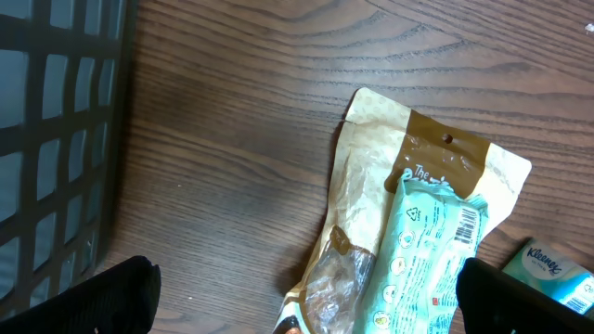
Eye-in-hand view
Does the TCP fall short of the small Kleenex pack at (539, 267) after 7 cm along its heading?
Yes

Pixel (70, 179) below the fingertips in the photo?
No.

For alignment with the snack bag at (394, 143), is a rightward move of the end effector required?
Yes

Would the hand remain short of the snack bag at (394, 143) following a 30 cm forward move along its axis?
No

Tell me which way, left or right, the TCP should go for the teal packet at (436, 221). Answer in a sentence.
Relative to the gripper, the teal packet at (436, 221) is on the right.

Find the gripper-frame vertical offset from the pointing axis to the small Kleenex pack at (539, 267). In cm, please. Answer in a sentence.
The gripper's vertical error to the small Kleenex pack at (539, 267), expressed in its own frame, is 9.9 cm down.

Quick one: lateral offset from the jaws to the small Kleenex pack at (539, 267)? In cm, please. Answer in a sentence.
The arm's lateral step to align the jaws with the small Kleenex pack at (539, 267) is 18.8 cm right.

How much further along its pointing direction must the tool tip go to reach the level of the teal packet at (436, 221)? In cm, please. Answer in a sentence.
To be level with the teal packet at (436, 221), the gripper must still advance 9.7 cm.

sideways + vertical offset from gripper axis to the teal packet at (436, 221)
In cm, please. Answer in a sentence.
In the end effector's frame, pointing the fingers straight at the teal packet at (436, 221) calls for a shift of 9.5 cm right and 5.1 cm down.

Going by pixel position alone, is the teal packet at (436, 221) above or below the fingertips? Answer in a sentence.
In the frame, the teal packet at (436, 221) is above the fingertips.

